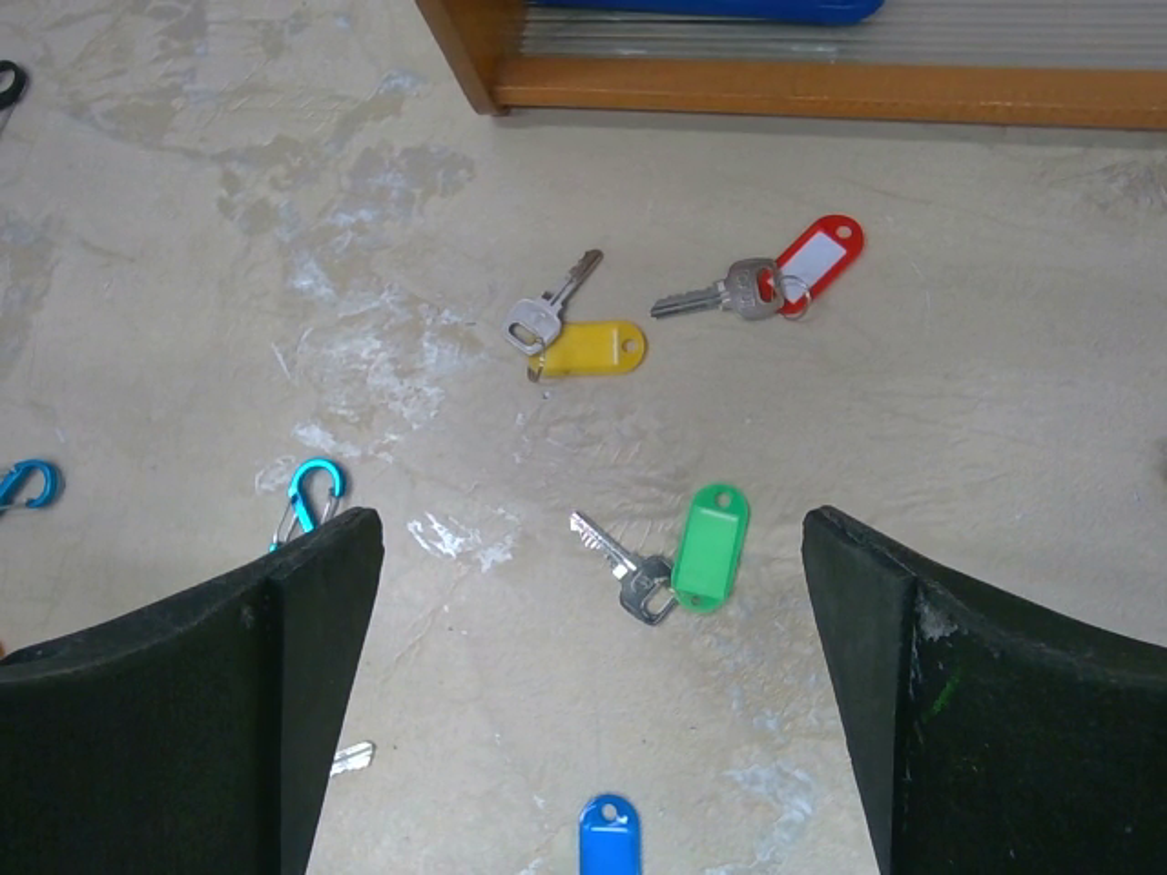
- To tow the red-tagged key at (828, 247) toward the nearer side edge of the picture, do you pull it right?
(A) yes (B) no
- (A)
- Sweeping across the image from its right edge, which of the yellow-tagged key at (589, 347) or the red-tagged key at (828, 247) would the gripper draw level with first?
(A) the yellow-tagged key (B) the red-tagged key
- (B)
- A caption banner slides in from one edge of the photo. From which edge, bottom or top, must it come to cover the red-tagged key at (828, 247) before the green-tagged key at (702, 573)?
(A) top (B) bottom
- (A)
